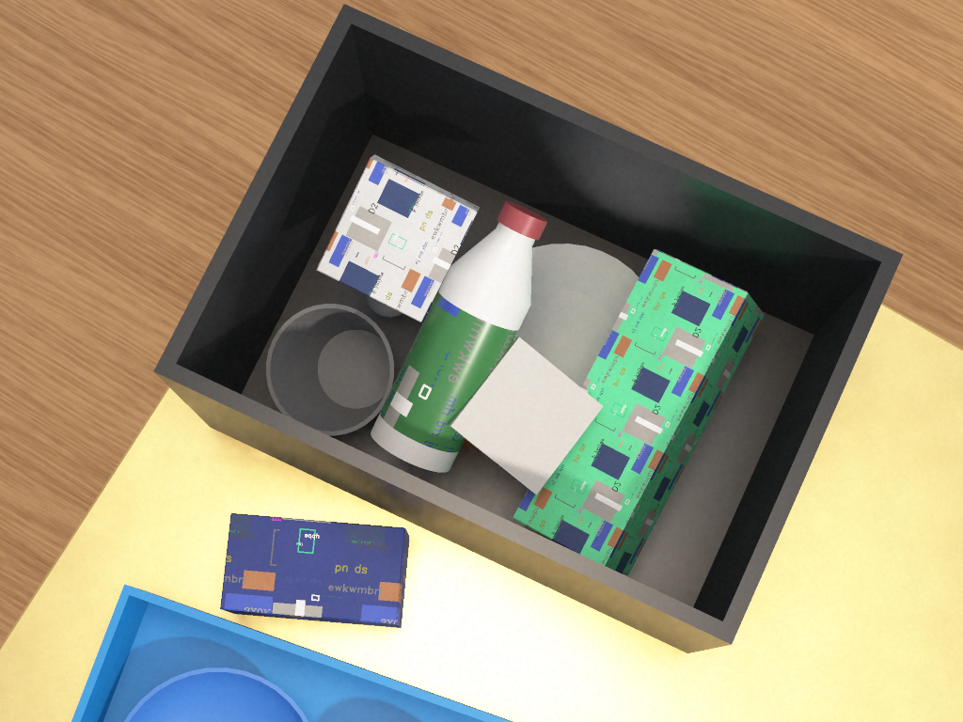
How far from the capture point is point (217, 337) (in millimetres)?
1111

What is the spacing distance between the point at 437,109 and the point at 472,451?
25.1cm

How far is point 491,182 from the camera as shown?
127.1 centimetres

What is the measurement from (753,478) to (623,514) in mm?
143

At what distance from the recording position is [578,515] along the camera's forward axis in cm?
113.0

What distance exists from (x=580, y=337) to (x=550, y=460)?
0.149 meters

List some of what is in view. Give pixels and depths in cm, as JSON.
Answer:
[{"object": "bottle", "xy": [461, 342], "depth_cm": 109.2}]

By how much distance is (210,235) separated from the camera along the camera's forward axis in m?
2.025

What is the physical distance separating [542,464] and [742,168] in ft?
3.300

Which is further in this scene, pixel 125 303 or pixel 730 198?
pixel 125 303

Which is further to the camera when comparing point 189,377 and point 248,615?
point 248,615

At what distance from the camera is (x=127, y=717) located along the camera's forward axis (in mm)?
1175

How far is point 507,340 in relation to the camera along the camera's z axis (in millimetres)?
1105

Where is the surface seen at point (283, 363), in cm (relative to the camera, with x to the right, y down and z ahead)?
(-13.8, 0.2, 120.0)

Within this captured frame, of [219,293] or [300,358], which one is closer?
[219,293]

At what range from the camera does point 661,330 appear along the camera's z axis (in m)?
1.135

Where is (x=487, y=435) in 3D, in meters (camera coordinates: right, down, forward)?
(0.004, 0.048, 1.108)

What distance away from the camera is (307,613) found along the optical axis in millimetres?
1157
